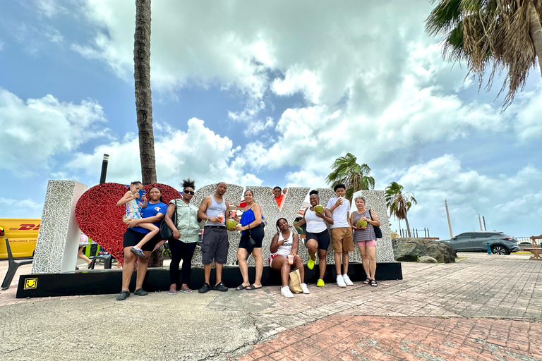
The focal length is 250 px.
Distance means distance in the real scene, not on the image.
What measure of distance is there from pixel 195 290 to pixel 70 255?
7.66 feet

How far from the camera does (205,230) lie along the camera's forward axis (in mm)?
4395

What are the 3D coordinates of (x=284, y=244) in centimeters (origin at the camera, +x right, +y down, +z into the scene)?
(25, 118, 457)

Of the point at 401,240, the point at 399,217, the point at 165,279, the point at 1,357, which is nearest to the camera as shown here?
the point at 1,357

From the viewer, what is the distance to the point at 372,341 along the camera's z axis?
2301 millimetres

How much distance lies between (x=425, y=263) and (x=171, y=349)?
10.5m

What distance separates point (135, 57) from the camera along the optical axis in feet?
19.4

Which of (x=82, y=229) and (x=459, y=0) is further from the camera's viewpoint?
(x=459, y=0)

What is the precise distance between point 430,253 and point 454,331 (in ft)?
30.7

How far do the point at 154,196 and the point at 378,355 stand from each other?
3782 millimetres

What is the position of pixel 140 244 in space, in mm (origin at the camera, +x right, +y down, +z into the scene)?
(-2032, 997, 3865)

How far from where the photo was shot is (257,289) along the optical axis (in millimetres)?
4492

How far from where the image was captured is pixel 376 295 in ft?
13.4

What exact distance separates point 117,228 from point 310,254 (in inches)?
145

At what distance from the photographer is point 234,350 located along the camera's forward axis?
2.06 m

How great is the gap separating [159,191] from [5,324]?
231 centimetres

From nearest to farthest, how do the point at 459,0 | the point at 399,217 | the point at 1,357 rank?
1. the point at 1,357
2. the point at 459,0
3. the point at 399,217

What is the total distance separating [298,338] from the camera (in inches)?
92.2

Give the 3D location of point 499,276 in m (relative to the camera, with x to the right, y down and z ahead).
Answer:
(5.90, 2.49, 6.39)

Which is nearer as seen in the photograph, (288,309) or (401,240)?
(288,309)

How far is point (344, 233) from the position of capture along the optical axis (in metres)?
5.00

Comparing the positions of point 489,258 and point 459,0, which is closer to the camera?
point 459,0

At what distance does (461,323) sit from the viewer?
285 cm
